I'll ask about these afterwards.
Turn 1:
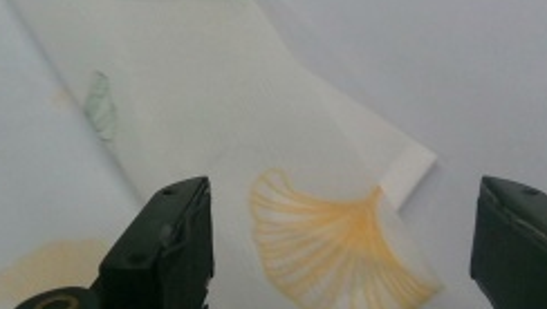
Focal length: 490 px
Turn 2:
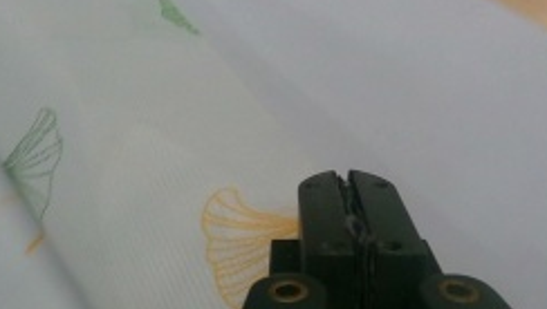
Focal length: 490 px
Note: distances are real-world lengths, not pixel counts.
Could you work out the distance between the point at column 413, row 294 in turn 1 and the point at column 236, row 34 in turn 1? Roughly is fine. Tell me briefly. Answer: ~120 mm
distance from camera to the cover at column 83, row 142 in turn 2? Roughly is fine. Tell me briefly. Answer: I'd say 229 mm.
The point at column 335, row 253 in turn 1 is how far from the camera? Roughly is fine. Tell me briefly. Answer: Its depth is about 159 mm.
